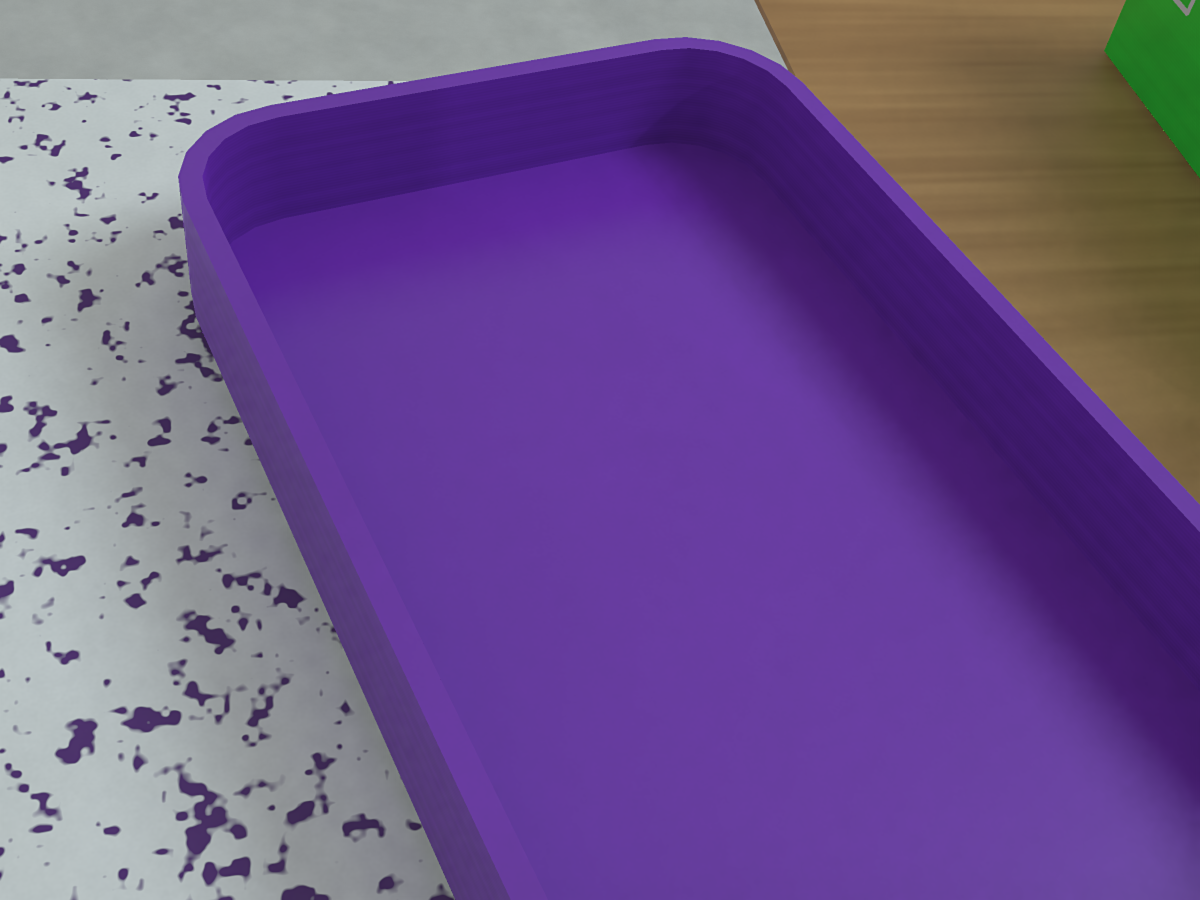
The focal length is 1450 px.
3D distance between the surface at 42,420 and the surface at 1024,506:
6.7 inches
the surface at 693,28 vs the surface at 1024,506 nearer camera:
the surface at 1024,506
dist the surface at 693,28 to the surface at 939,427:
52.2 inches
the surface at 452,65 depth from viewpoint:
55.8 inches
distance between the surface at 1133,552 and the surface at 899,233:
2.9 inches
the surface at 42,420 depth value:
9.7 inches
